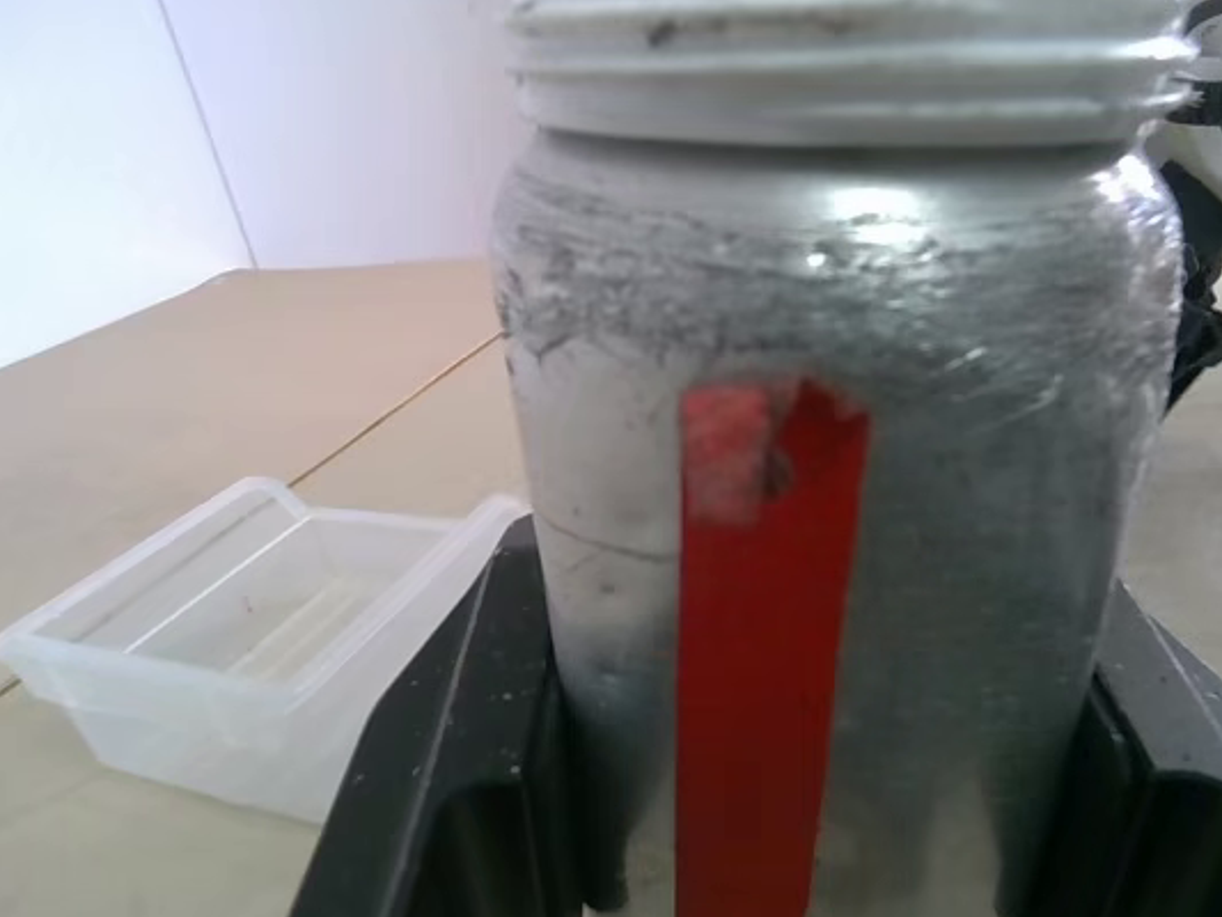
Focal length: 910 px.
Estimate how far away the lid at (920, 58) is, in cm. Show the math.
Physical size ≈ 4.3 cm
Opposite edges: (512, 58), (1188, 58)
Size in pixels = 1188 - 512 = 676 px
Distance = focal length * physical size / size in pixels = 910 * 4.3 / 676 = 5.8 cm
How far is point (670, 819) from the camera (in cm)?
6.5
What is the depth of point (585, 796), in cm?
6.9
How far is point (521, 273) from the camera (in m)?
0.06
